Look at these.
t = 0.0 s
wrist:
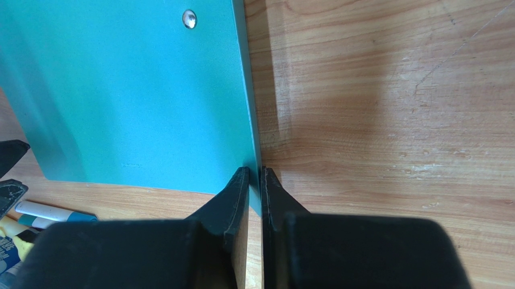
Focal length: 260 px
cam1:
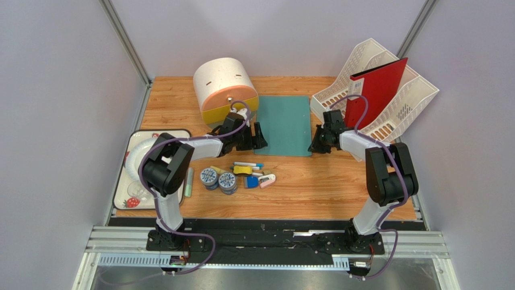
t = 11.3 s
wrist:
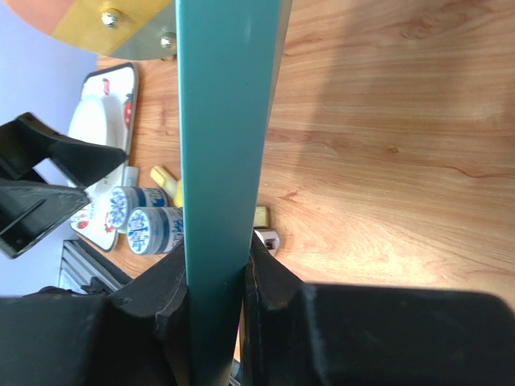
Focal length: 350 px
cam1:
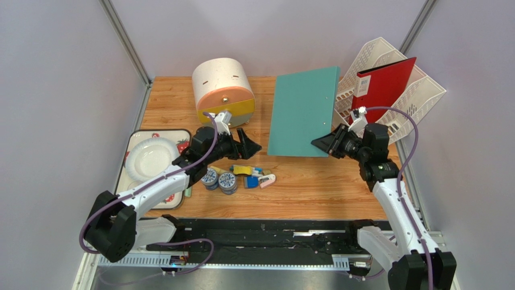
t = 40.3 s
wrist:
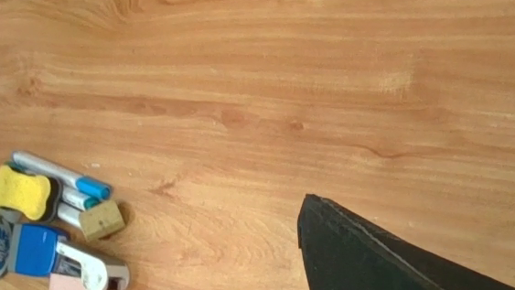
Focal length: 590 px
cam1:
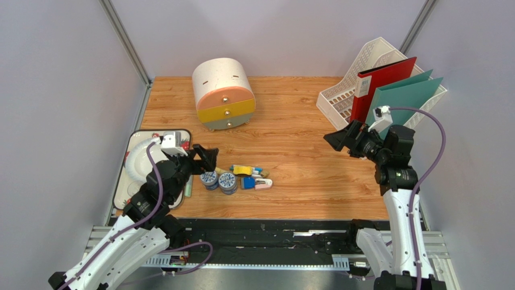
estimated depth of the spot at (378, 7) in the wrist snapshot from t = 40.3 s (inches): 15.6
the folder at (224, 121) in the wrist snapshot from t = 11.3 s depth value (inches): 2.7
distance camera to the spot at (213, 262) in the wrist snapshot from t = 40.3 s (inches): 16.2
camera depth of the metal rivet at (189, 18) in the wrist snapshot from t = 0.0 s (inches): 5.2
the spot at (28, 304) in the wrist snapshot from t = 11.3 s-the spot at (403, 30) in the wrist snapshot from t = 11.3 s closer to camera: spot at (28, 304) in the wrist snapshot from t = 11.3 s
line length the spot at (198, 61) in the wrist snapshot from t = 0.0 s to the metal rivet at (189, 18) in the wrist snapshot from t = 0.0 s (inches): 0.9
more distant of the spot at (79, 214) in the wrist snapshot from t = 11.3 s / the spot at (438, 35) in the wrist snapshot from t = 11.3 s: spot at (79, 214) in the wrist snapshot from t = 11.3 s
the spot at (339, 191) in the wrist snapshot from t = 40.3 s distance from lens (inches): 15.1
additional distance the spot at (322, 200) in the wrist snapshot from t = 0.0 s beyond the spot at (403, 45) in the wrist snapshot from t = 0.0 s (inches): 1.8
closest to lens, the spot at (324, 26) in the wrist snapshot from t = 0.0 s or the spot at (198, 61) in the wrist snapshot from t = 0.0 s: spot at (324, 26) in the wrist snapshot from t = 0.0 s
